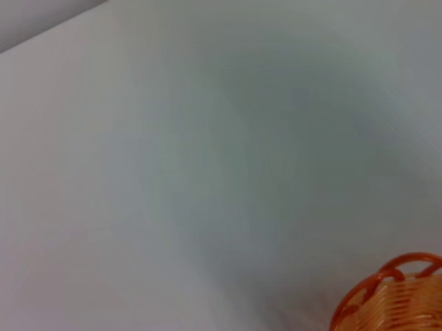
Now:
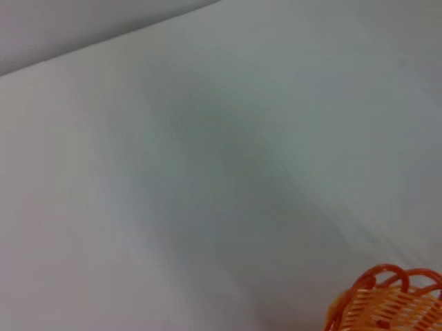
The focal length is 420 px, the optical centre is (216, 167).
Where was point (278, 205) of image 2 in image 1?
[361, 142]
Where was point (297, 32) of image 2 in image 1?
out of view
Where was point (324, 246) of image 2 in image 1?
[420, 186]
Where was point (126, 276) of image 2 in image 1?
[197, 228]
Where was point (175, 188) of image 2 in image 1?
[241, 132]
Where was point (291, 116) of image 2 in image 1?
[370, 40]
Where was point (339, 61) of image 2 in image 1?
out of view
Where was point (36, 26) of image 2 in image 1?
out of view
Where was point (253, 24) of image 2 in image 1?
out of view
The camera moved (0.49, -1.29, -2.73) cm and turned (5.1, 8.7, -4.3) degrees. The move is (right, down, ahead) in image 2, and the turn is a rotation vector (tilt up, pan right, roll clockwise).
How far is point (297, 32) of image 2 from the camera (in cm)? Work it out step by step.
Match in image 1: out of view, so can't triangulate
Depth ≈ 38.7 cm
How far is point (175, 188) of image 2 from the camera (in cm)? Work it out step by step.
Match in image 1: (241, 132)
Lens distortion: small
With the camera's turn undone = (241, 132) rotated by (-5.1, -8.7, 4.3) degrees = (178, 169)
Shift in y = 169 - 188 = -19 px
Pixels from centre = 169 - 167 = 2 px
Depth = (focal length × move down - pixels from centre × move ahead) / shift = (420 × (-1.29) - 2 × (-2.73)) / (-19) = (-541.8 - (-5.46)) / (-19) = -536.34 / (-19) = 28.2 cm
